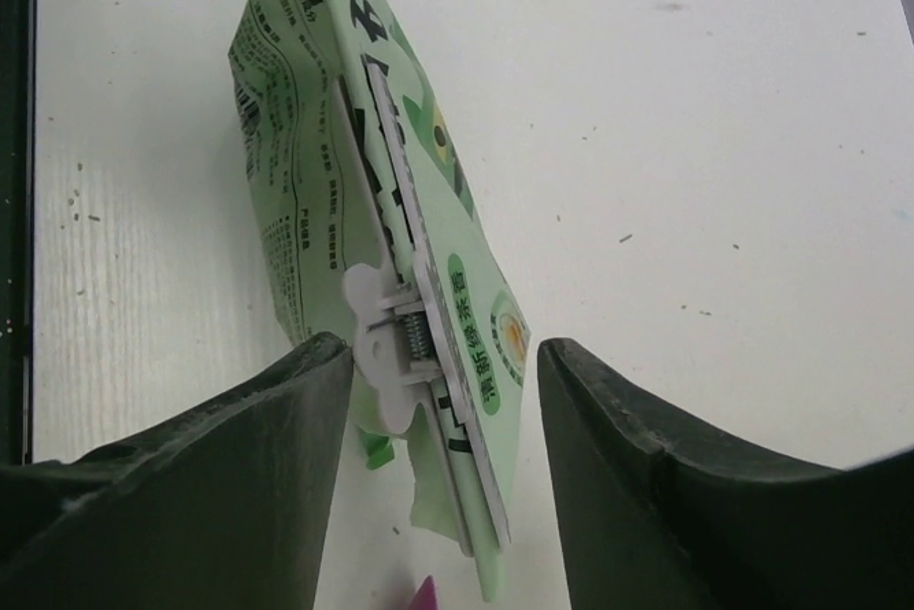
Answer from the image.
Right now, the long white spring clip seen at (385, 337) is 19 millimeters from the gripper tips.
